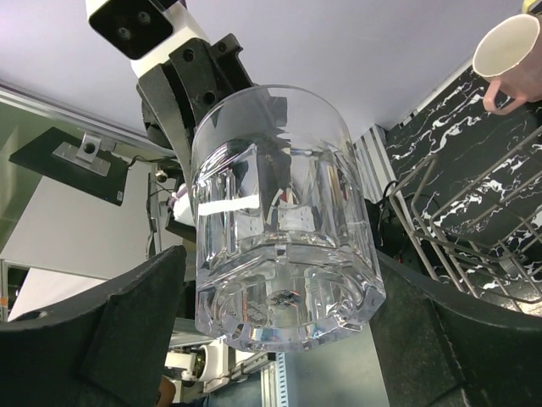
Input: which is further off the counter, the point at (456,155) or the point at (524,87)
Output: The point at (524,87)
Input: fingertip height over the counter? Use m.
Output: 0.440 metres
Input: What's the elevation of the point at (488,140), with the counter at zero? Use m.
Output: 0.000 metres
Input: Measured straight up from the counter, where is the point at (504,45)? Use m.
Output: 0.100 metres
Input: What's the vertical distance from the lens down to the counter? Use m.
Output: 0.511 metres
